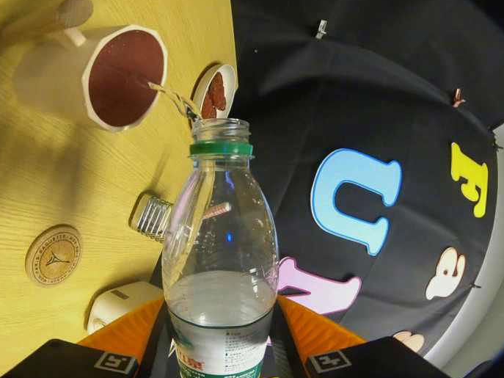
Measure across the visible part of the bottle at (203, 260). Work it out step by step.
Real size ≈ 5.5 cm
Endpoints: (162, 260), (277, 260)
Apparent size = 277 − 162 = 115 px
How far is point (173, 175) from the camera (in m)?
0.529
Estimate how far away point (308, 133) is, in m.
0.705
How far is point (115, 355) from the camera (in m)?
0.065
